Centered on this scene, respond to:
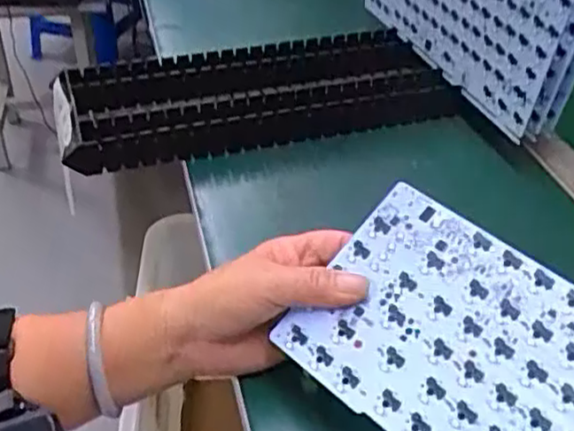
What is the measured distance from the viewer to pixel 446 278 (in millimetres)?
393

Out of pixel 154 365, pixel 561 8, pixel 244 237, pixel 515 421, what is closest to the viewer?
pixel 515 421

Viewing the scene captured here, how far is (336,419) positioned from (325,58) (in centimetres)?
39.8

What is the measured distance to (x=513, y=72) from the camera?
1.890 ft

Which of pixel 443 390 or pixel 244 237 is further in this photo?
pixel 244 237

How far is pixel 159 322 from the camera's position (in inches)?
15.97

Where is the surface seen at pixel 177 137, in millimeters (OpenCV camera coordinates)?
(-92, -65, 590)

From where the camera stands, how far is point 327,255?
419mm

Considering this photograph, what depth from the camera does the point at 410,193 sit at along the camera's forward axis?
418 mm

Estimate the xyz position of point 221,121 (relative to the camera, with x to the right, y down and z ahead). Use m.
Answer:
(-0.055, -0.080, 0.594)

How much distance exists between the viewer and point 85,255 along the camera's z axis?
1694 millimetres

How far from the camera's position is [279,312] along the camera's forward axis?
1.307 feet

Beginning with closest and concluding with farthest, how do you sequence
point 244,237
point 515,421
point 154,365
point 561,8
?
point 515,421
point 154,365
point 561,8
point 244,237

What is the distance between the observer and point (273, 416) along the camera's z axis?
0.40 m

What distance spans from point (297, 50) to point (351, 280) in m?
0.35

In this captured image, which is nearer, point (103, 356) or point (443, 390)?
point (443, 390)

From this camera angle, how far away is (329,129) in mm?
638

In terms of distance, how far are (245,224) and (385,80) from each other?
21.6 centimetres

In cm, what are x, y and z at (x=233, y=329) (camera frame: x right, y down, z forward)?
(-3.1, 6.5, 40.1)

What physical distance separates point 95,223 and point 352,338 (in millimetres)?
1355

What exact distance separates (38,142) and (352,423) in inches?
71.06

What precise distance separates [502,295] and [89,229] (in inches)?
55.86
